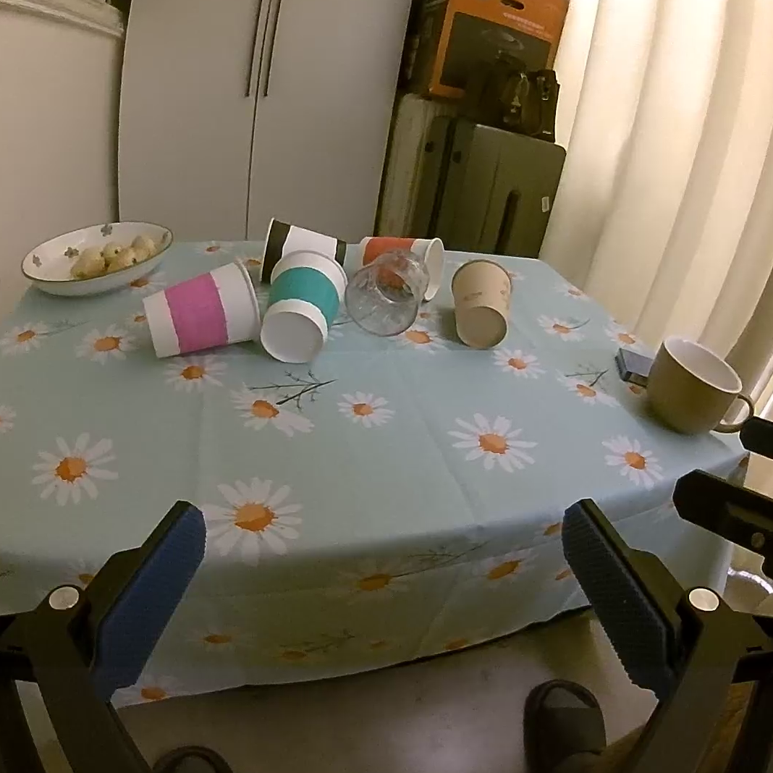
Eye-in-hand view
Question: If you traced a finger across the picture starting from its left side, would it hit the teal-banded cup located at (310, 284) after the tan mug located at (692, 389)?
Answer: No.

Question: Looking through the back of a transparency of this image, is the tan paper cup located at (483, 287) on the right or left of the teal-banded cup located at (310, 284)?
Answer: Left.

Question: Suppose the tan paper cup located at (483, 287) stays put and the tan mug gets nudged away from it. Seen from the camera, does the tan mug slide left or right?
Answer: Right.

